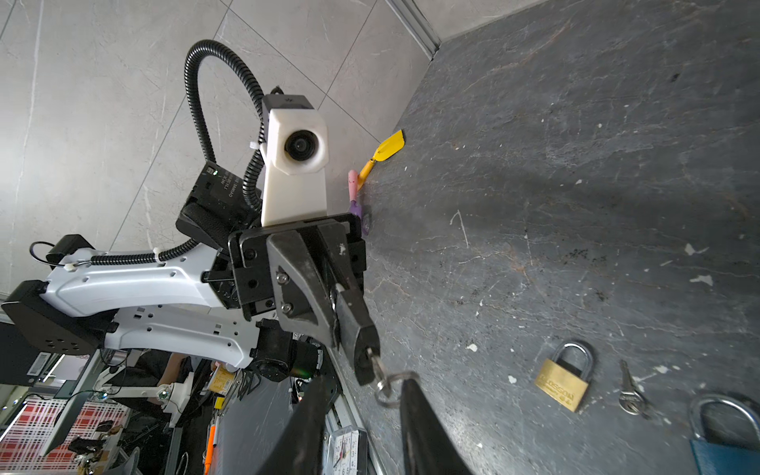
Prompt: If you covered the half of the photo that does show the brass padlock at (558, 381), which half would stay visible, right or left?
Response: left

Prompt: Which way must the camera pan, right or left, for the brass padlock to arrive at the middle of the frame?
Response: right

